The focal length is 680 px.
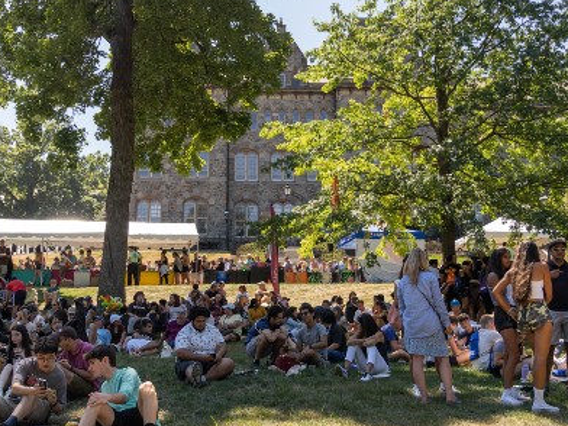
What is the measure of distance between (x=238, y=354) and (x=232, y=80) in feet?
31.7

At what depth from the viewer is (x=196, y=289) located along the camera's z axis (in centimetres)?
1822

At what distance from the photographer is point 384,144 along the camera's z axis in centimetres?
1877

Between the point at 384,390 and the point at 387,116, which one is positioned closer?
the point at 384,390

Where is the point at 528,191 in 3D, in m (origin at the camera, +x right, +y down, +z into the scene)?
(6.15, -0.53, 17.05)

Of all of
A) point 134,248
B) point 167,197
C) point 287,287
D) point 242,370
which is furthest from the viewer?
point 167,197

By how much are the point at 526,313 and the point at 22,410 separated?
522 cm

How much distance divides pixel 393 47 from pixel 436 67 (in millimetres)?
1249

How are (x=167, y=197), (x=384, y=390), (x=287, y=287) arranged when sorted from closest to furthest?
(x=384, y=390) → (x=287, y=287) → (x=167, y=197)

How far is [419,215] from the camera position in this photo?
16051 millimetres

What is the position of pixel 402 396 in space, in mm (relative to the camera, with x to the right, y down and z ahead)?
(1415, 2194, 8062)

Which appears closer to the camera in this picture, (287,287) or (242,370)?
(242,370)

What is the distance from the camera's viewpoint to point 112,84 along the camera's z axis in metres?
17.9

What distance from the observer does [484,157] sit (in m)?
17.6

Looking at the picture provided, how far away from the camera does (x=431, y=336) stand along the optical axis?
300 inches

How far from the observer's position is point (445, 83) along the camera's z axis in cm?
1779

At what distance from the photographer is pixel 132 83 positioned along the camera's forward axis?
18.1m

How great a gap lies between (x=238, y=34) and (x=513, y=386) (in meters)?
12.7

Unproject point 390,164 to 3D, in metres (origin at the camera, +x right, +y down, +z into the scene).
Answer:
(2.98, -1.35, 18.97)

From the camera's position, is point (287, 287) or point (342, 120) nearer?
point (342, 120)

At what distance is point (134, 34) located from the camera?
18.4 metres

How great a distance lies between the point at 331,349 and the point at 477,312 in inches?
211

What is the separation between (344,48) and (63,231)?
845 inches
